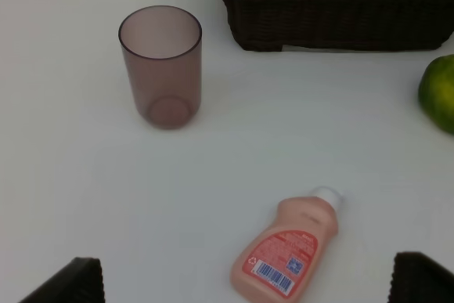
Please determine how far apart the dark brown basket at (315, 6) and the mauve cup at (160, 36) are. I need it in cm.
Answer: about 15.6 centimetres
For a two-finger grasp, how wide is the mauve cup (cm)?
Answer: about 6.3 centimetres
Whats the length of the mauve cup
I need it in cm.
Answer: about 11.1 centimetres
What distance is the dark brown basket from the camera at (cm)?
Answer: about 47.0 centimetres
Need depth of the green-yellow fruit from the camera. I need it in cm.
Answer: about 45.0 centimetres
